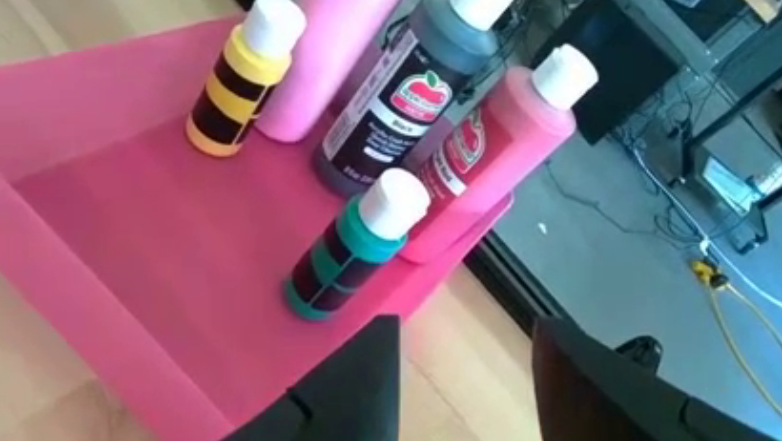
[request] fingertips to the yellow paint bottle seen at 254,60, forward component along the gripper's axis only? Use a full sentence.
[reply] To be level with the yellow paint bottle seen at 254,60, the gripper must still advance 23 cm.
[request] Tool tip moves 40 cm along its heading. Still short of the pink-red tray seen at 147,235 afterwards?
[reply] No.
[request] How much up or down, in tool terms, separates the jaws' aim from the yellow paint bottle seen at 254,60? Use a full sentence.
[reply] In gripper coordinates, the vertical delta from the gripper's pointing axis to the yellow paint bottle seen at 254,60 is 3 cm up.
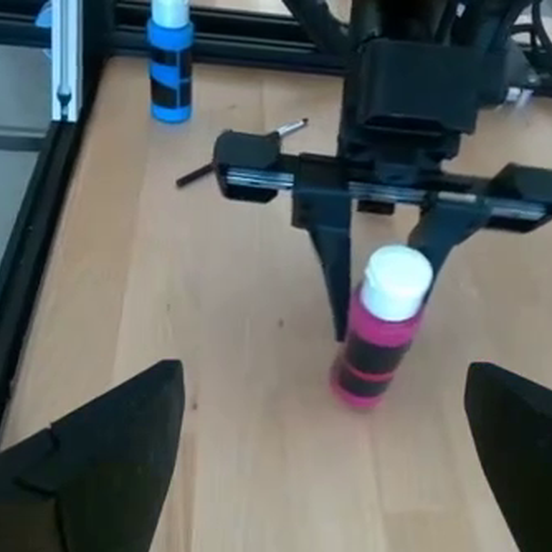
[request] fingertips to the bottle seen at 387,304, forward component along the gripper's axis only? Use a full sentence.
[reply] To be level with the bottle seen at 387,304, the gripper must still advance 11 cm.
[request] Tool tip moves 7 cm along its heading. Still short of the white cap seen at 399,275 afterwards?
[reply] Yes.
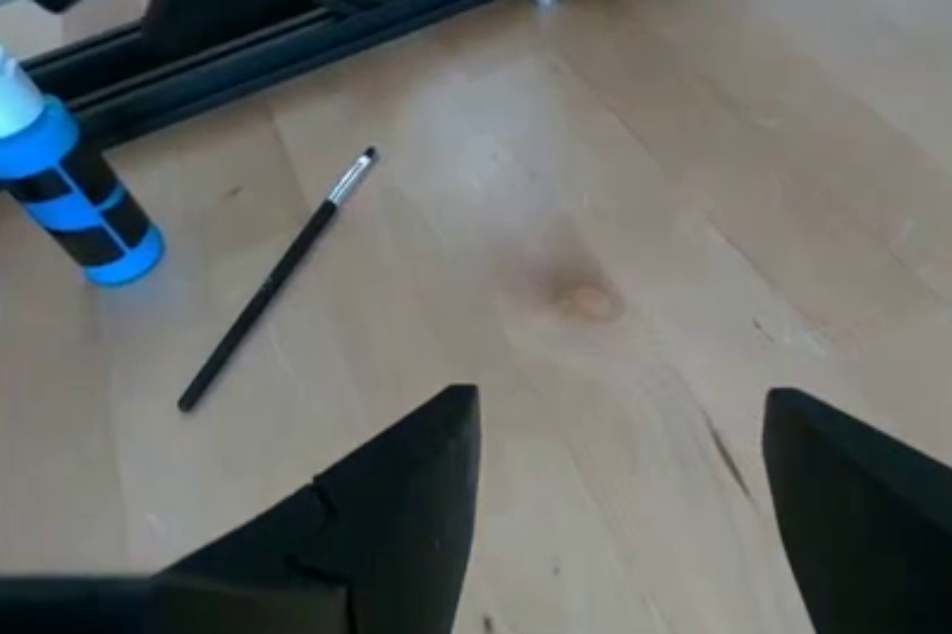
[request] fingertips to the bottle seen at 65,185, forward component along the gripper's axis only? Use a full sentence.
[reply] To be level with the bottle seen at 65,185, the gripper must still advance 18 cm.
